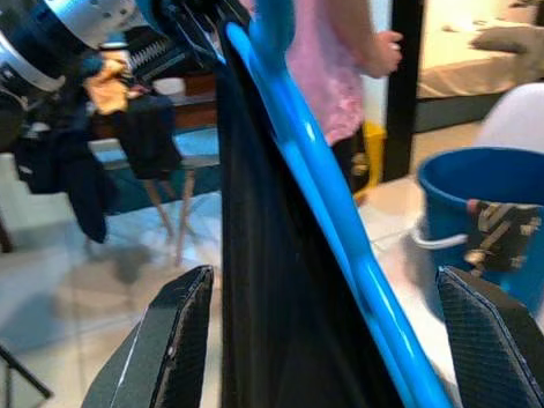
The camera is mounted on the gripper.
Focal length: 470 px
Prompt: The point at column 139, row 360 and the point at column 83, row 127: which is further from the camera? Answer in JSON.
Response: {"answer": "point at column 83, row 127"}

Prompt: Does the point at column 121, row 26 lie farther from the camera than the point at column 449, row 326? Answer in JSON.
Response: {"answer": true}

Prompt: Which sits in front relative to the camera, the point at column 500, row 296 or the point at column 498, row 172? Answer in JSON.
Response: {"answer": "point at column 500, row 296"}

